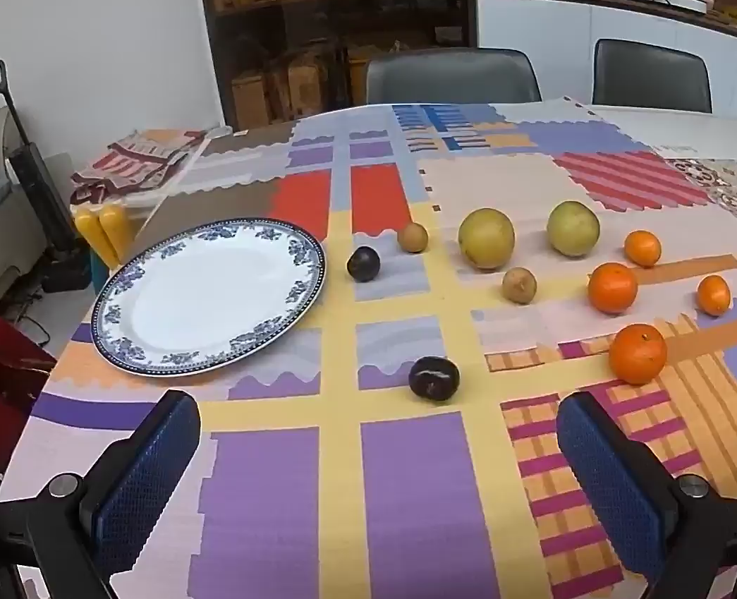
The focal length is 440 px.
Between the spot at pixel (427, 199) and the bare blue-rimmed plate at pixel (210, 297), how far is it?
About 252 millimetres
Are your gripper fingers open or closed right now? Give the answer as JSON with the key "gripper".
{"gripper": "open"}
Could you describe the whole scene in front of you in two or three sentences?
A table covered with a colourful patchwork-patterned cloth fills most of the view, with several round fruits in orange, green, brown and dark tones spread over it alongside some patterned dishware. Dark chairs stand at the far side, with shelving and pale cabinets behind them. The two fingers of a gripper reach in from the bottom corners.
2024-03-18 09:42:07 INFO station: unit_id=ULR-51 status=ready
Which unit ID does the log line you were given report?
ULR-51
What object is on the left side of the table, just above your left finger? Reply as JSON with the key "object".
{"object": "plate"}
